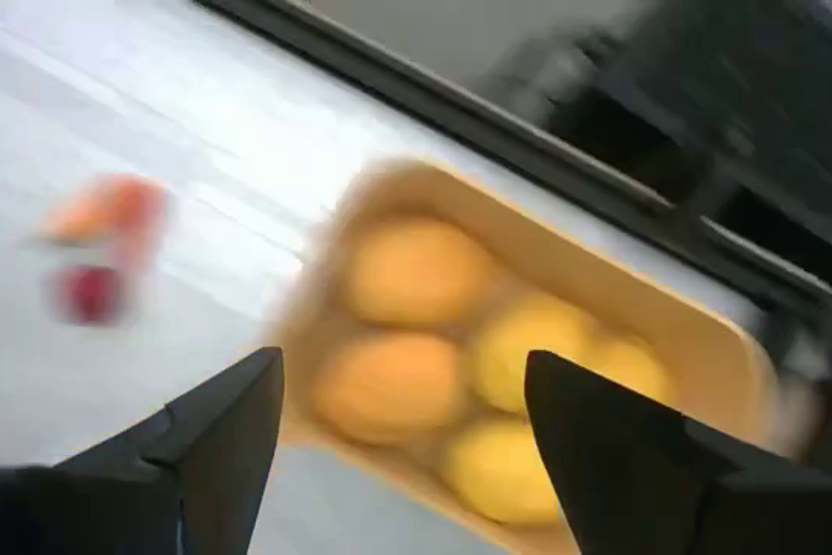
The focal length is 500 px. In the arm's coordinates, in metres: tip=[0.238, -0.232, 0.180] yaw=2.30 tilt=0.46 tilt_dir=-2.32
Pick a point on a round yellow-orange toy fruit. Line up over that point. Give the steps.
Round yellow-orange toy fruit: at (389, 395)
Spot straight below the gripper: (397, 346)
Offset right in the picture ≈ -0.004 m
Offset up in the picture ≈ -0.024 m
Picture right, in the arm's axes = (cos(yaw), sin(yaw)) = (cos(2.30), sin(2.30)) = (-0.666, 0.746)
Picture up, in the arm's axes = (-sin(yaw), cos(yaw)) = (-0.746, -0.666)
Move = offset right · picture right + offset up · picture up = -0.004 · (-0.666, 0.746) + (-0.024) · (-0.746, -0.666) = (0.021, 0.013) m
New position = tip + move = (0.238, -0.232) + (0.021, 0.013) = (0.259, -0.219) m
Distance to move = √(0.021² + 0.013²) = 0.025 m
Lined up before the move (within 0.02 m)? 0.025 ≥ 0.02, so no
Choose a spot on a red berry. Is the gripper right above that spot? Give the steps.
Red berry: at (88, 282)
Spot straight below the gripper: (397, 346)
Offset right in the picture ≈ -0.170 m
Offset up in the picture ≈ 0.034 m
Picture right, in the arm's axes = (cos(yaw), sin(yaw)) = (cos(2.30), sin(2.30)) = (-0.666, 0.746)
Picture up, in the arm's axes = (-sin(yaw), cos(yaw)) = (-0.746, -0.666)
Move = offset right · picture right + offset up · picture up = -0.170 · (-0.666, 0.746) + 0.034 · (-0.746, -0.666) = (0.088, -0.149) m
New position = tip + move = (0.238, -0.232) + (0.088, -0.149) = (0.326, -0.381) m
Distance to move = √(0.088² + (-0.149)²) = 0.173 m
Lined up (within 0.02 m)? 0.173 ≥ 0.02, so no
